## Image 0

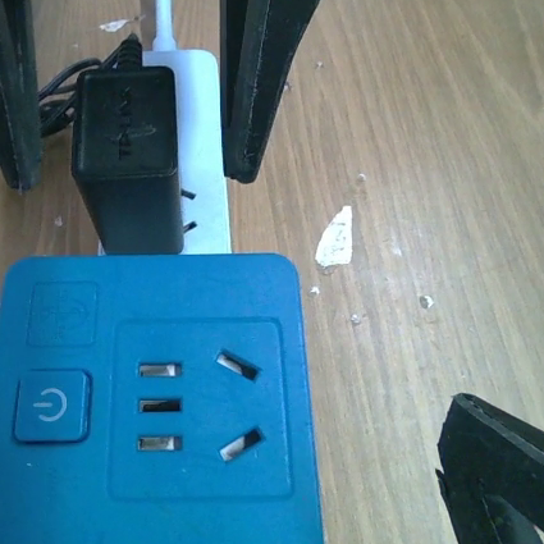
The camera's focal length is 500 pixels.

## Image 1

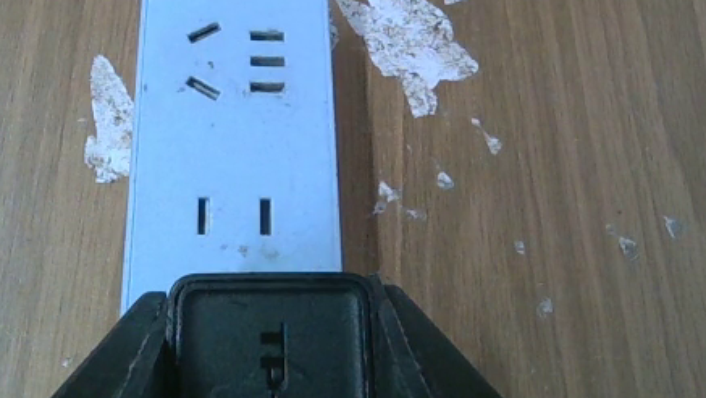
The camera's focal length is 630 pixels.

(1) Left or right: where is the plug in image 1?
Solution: left
